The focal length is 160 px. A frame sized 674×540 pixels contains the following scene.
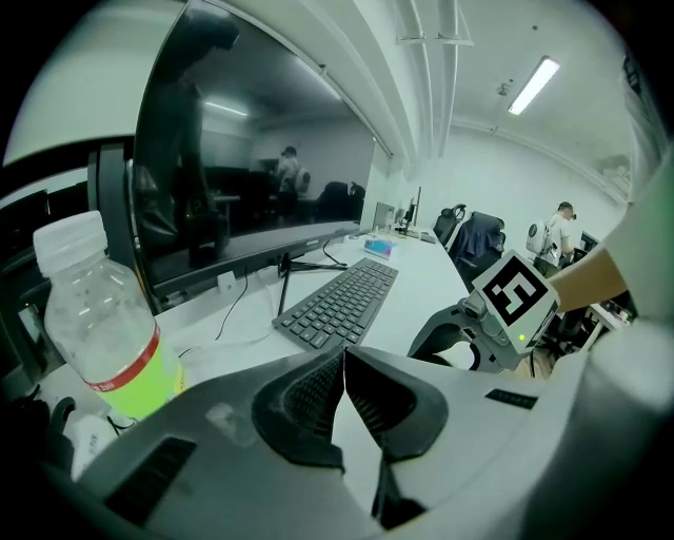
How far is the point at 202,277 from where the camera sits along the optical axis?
0.17 metres

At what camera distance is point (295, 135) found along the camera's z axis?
0.725ft

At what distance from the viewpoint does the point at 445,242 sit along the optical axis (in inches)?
52.68

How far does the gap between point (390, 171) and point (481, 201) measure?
1930mm

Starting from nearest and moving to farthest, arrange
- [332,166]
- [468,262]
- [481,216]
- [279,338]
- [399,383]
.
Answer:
[399,383]
[279,338]
[332,166]
[468,262]
[481,216]

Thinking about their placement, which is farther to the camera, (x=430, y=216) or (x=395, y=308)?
(x=430, y=216)

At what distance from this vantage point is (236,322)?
0.813 ft

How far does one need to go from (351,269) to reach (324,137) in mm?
336

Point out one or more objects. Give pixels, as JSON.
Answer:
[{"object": "red band", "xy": [131, 370]}]

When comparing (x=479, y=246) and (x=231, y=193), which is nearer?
(x=231, y=193)

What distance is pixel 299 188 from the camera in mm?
281

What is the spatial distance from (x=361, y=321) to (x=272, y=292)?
207 millimetres

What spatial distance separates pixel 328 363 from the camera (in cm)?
8.5

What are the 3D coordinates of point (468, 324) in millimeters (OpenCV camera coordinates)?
(160, 68, 160)

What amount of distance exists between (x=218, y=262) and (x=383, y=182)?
2364 millimetres

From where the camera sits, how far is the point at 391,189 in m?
2.15

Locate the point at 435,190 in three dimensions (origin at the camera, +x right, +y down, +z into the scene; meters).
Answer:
(1.864, -1.523, 2.612)

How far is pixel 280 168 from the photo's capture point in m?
0.23
